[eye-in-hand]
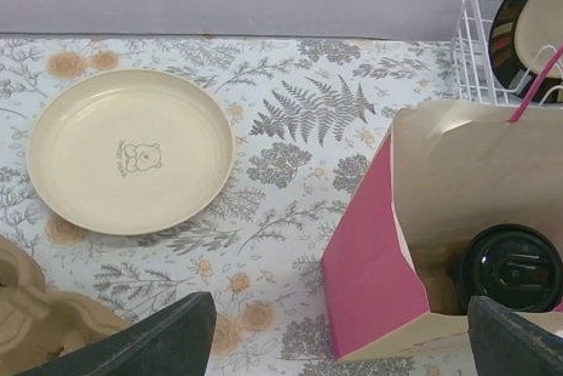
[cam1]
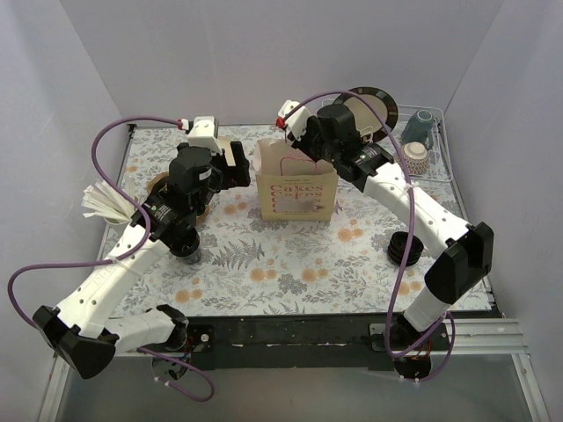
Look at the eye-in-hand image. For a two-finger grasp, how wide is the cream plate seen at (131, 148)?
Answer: Around 19.6 centimeters.
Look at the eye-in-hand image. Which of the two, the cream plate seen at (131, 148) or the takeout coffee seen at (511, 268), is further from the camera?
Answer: The cream plate.
